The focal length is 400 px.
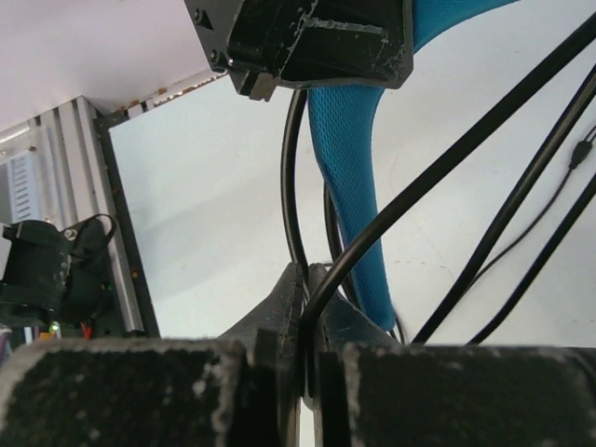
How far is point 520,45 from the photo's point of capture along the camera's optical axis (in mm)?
494

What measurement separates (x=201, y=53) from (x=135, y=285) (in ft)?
1.183

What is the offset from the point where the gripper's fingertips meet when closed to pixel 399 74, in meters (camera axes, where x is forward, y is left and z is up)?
(0.019, -0.040, 0.081)

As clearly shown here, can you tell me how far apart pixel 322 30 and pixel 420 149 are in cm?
35.9

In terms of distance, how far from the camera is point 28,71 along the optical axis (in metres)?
0.538

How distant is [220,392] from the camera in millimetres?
32

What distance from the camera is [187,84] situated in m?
0.622

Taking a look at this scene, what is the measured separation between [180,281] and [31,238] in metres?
0.156

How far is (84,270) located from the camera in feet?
1.478

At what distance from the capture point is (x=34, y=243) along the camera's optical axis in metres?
0.354

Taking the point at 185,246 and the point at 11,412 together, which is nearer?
the point at 11,412

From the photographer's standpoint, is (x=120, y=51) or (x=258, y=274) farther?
(x=120, y=51)

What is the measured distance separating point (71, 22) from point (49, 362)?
1.971ft

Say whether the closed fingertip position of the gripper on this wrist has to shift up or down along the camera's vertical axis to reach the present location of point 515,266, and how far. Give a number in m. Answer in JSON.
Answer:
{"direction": "down", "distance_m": 0.026}

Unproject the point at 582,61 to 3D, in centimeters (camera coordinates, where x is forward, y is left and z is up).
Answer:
(47.0, -34.3, 19.5)

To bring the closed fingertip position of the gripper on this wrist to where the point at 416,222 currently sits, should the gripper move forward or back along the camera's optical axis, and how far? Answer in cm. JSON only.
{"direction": "forward", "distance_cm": 28.6}

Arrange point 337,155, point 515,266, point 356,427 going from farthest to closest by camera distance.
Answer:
point 515,266 > point 337,155 > point 356,427

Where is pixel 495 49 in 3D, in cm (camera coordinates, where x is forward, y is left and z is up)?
(49.9, -25.1, 22.0)

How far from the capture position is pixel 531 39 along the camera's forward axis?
1.622ft

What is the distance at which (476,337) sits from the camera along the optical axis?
0.381 metres

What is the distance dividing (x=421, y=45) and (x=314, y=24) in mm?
58

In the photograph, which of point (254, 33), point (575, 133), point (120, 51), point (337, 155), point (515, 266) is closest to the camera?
point (254, 33)

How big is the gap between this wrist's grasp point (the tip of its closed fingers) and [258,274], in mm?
303

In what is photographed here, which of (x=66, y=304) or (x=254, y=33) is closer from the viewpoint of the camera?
(x=254, y=33)

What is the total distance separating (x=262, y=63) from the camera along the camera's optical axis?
108 millimetres

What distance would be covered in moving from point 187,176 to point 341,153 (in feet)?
1.262

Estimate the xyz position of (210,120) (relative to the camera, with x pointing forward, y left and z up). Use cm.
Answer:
(53.9, 11.6, 13.8)
